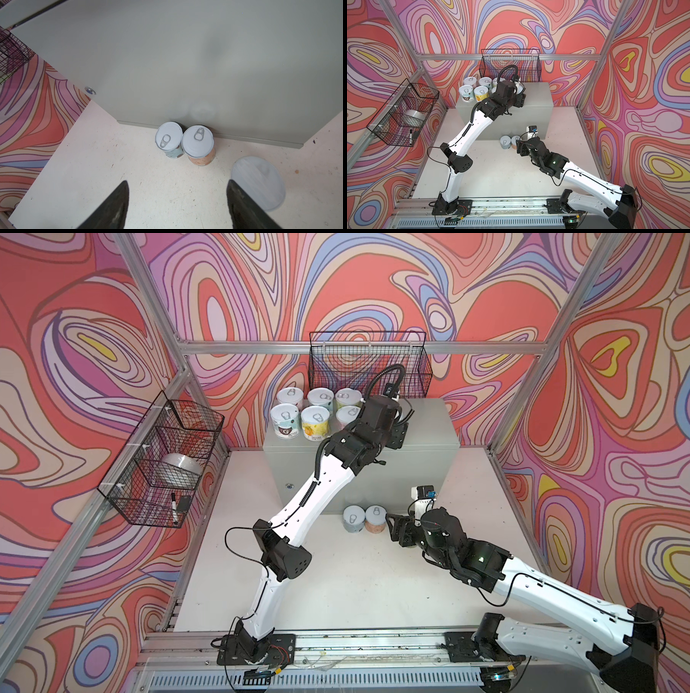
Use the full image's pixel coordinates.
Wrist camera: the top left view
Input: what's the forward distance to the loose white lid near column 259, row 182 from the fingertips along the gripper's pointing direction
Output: 7.0 cm
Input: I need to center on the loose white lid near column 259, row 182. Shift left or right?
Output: Right
